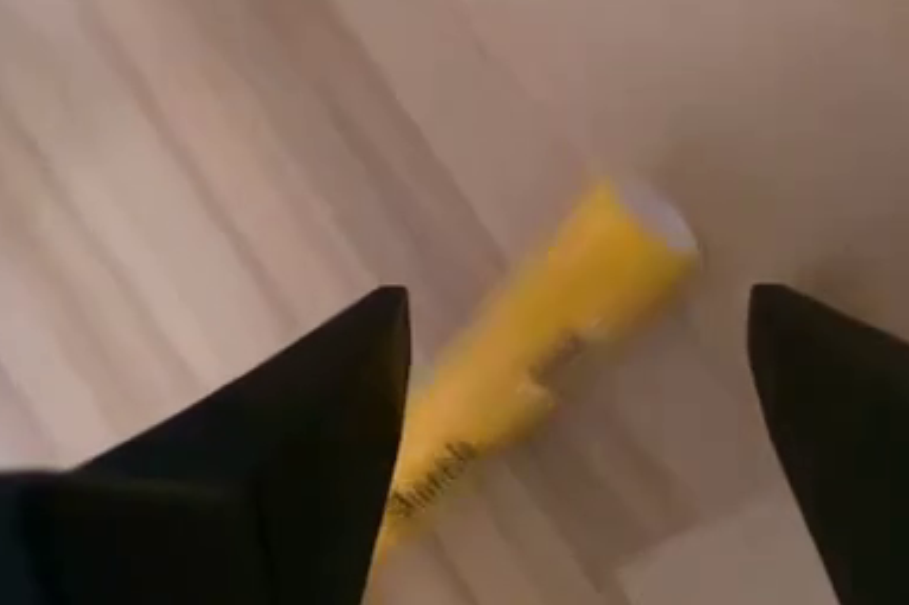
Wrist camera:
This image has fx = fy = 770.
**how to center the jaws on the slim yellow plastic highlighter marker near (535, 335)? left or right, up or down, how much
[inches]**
Left by 0.3 inches, down by 0.3 inches

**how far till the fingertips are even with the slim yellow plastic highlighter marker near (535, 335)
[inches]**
0.3 inches

